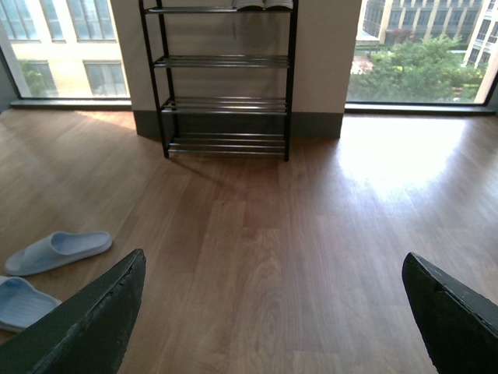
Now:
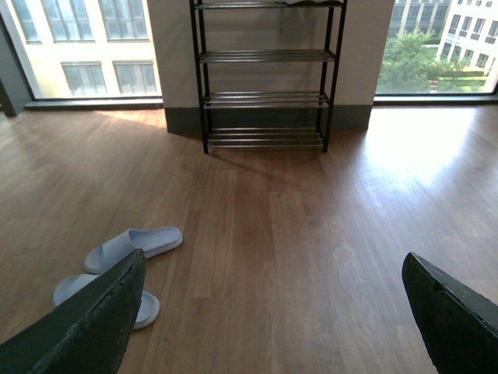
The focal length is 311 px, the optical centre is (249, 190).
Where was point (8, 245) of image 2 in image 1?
out of view
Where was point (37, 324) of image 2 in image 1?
on the gripper
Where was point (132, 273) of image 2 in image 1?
on the gripper
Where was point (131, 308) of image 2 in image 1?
on the gripper
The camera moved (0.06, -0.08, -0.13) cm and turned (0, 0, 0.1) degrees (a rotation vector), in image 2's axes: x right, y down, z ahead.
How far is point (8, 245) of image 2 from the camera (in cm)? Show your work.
Same point in image 1: out of view, so can't triangulate
Depth ≈ 84.0 cm
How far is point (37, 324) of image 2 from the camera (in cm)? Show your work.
Same point in image 1: it moves with the camera, so can't triangulate
Depth ≈ 6.6 cm
